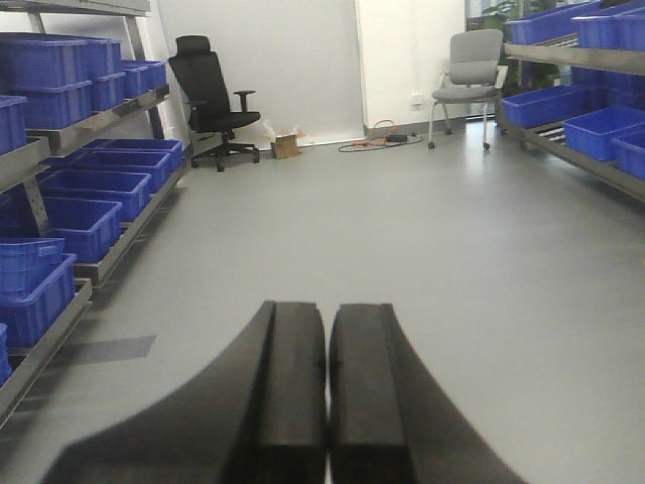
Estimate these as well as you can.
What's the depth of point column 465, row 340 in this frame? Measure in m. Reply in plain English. The distance from the camera to point column 465, row 340 is 1.65 m.
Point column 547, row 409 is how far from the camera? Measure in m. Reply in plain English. Point column 547, row 409 sits 1.33 m from the camera.
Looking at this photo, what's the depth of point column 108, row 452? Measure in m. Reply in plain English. From the viewpoint of this photo, point column 108, row 452 is 0.06 m away.
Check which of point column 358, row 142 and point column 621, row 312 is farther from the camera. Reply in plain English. Between point column 621, row 312 and point column 358, row 142, the one that lies farther from the camera is point column 358, row 142.
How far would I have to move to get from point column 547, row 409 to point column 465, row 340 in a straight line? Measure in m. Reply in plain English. As the crow flies, point column 547, row 409 to point column 465, row 340 is 0.36 m.
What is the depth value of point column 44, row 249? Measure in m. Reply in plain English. Point column 44, row 249 sits 1.70 m from the camera.
